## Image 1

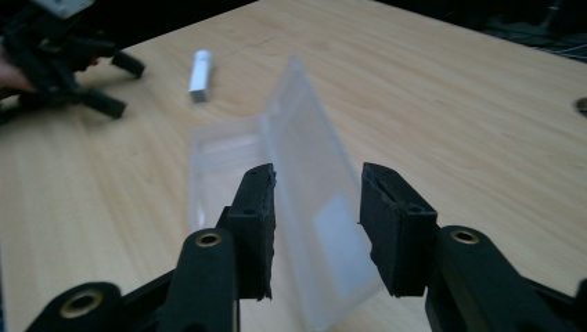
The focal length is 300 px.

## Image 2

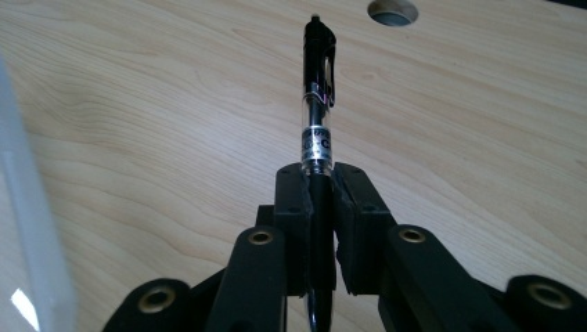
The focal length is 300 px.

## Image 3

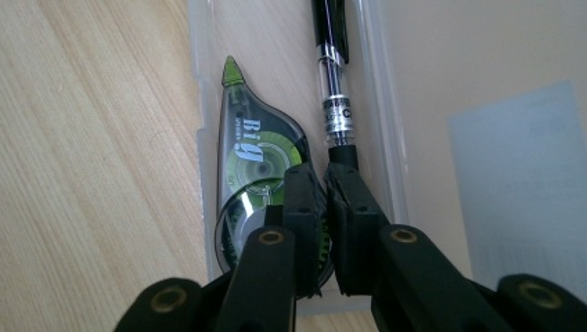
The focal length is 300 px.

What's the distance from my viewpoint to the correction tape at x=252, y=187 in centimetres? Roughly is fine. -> About 9 centimetres.
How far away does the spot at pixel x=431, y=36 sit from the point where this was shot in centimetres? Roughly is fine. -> About 14 centimetres.
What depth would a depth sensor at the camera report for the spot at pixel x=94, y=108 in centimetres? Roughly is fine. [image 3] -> About 14 centimetres.
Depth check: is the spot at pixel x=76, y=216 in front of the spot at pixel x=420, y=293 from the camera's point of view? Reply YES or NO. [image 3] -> NO.
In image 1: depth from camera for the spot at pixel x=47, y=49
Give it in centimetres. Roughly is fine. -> About 32 centimetres.
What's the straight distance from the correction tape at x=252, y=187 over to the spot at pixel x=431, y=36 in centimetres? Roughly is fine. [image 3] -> About 11 centimetres.
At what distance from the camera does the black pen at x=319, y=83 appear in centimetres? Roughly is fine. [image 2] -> About 11 centimetres.
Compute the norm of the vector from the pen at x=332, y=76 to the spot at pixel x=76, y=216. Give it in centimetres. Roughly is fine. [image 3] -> About 13 centimetres.
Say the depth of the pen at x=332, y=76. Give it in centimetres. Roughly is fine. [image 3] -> About 13 centimetres.
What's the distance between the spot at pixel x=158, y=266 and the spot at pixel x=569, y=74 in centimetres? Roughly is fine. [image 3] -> About 21 centimetres.
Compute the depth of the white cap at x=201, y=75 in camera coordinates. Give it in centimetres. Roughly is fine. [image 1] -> About 37 centimetres.
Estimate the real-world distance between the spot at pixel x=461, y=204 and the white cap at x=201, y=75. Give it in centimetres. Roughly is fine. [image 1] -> About 31 centimetres.
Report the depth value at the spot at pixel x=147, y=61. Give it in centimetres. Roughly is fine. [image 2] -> About 27 centimetres.
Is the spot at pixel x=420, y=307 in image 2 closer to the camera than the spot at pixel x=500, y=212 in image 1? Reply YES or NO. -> YES.
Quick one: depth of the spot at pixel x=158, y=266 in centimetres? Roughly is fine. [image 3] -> About 13 centimetres.
